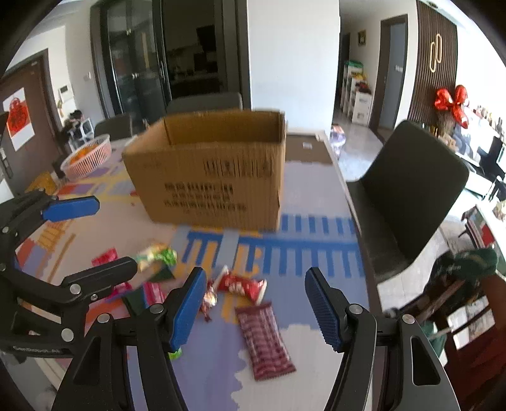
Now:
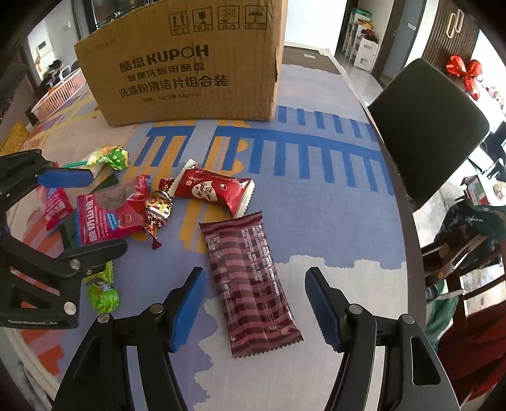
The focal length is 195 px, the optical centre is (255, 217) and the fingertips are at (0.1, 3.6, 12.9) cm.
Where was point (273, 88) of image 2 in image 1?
[277, 213]
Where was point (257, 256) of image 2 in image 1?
[269, 325]
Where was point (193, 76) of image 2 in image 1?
[222, 203]
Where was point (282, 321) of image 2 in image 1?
[284, 360]
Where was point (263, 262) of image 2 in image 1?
[273, 329]
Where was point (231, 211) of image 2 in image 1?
[253, 301]
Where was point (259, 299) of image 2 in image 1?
[271, 349]
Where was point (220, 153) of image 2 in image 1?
[243, 259]
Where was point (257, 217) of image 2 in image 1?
[268, 303]
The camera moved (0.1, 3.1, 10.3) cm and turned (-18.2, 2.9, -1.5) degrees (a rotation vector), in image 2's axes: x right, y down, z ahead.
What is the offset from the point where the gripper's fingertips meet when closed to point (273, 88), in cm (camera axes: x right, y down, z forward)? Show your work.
Match in image 1: (277, 213)
Lens distortion: too large to triangulate
Depth ≈ 15.3 cm
Right of the camera ≈ 1.6 cm
Down from the camera ≈ -12.1 cm
Offset = (right, down, depth) - fingertips = (1.6, -12.1, 15.3) - (0.1, 3.6, 12.9) = (1.5, -15.7, 2.4) cm
Is that point where the fingertips would close? no
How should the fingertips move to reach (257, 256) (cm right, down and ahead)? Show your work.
Match in image 1: (269, 325)
Lens distortion: too large to triangulate
Depth ≈ 12.7 cm
Right of the camera = (x - centre x) × depth / focal length = (257 - 255) × 12.7 / 195 = 0.1 cm
Down from the camera = (y - centre y) × depth / focal length = (256 - 217) × 12.7 / 195 = 2.5 cm
Offset = (right, down, depth) - fingertips = (0.1, 2.5, 12.7) - (0.1, 3.6, 12.9) = (0.0, -1.1, -0.2) cm
Is that point where the fingertips would close? maybe
